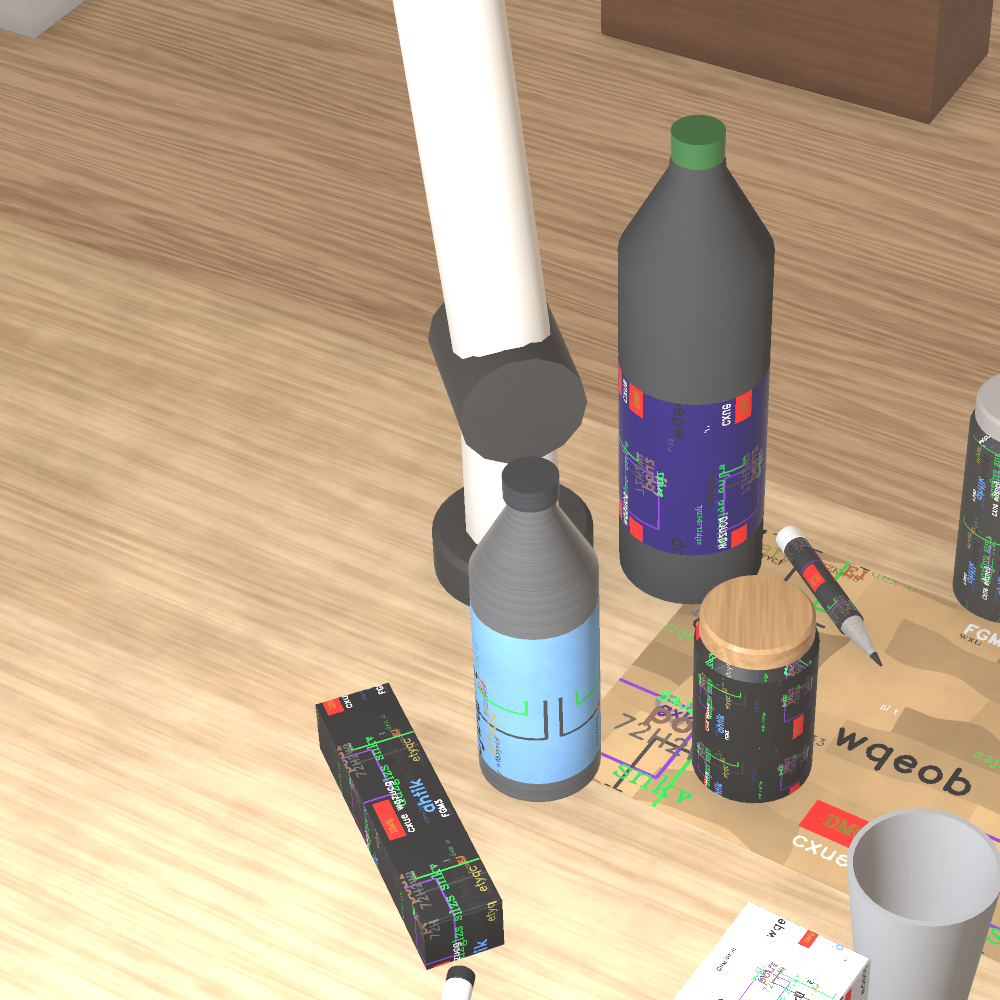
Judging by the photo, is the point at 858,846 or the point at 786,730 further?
the point at 786,730

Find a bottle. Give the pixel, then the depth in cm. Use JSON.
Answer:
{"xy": [693, 374], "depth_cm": 150.3}

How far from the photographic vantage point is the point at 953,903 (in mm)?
1363

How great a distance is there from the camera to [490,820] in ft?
4.897

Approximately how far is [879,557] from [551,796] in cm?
28.5

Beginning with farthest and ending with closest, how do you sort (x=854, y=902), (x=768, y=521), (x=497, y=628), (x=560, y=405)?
(x=768, y=521), (x=560, y=405), (x=497, y=628), (x=854, y=902)

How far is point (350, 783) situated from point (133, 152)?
230.4 cm

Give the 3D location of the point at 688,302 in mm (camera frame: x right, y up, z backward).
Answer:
(104, 109, -1470)

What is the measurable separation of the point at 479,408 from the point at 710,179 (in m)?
0.186

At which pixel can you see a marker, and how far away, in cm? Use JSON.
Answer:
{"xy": [825, 589], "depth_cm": 160.3}

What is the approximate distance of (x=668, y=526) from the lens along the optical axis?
5.188 feet

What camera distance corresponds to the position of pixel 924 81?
3.598 m

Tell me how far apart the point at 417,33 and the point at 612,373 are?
1887mm

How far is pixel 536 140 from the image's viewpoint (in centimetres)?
364.2

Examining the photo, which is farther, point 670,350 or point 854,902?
point 670,350

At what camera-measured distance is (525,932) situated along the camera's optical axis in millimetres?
1431

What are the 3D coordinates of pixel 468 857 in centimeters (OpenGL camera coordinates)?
(-1.7, -19.0, -142.3)

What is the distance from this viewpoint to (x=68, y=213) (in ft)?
11.636

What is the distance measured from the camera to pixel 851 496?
3063mm
